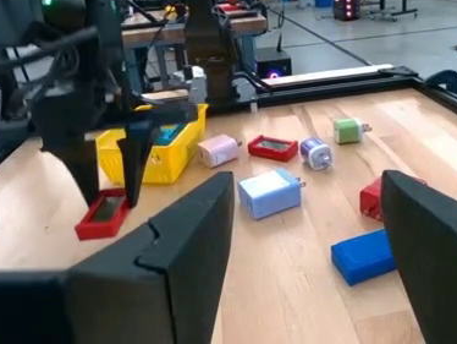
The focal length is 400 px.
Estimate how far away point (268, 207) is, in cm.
41.1
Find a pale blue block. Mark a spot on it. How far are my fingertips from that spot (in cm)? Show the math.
Where the fingertips would meet: pixel (313, 188), depth ≈ 10.9 cm
Pale blue block: pixel (269, 191), depth ≈ 41.1 cm
Ahead = object depth - fingertip depth = 41.1 - 10.9 = 30.2 cm
Right of the fingertips ≈ -1.6 cm
Down from the fingertips ≈ 5.4 cm
Straight-line distance = √(ahead² + right² + down²) = √(30.2² + (-1.6)² + 5.4²) = 30.7 cm
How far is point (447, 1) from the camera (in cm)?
594.5
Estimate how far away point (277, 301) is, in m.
0.308
